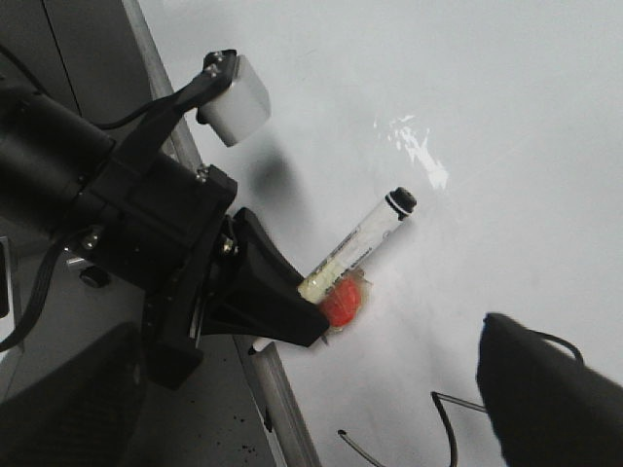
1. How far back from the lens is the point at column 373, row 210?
26.3 cm
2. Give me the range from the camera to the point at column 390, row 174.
28.5 cm
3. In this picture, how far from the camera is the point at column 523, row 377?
9.3 cm
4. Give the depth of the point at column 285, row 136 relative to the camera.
34.8 cm
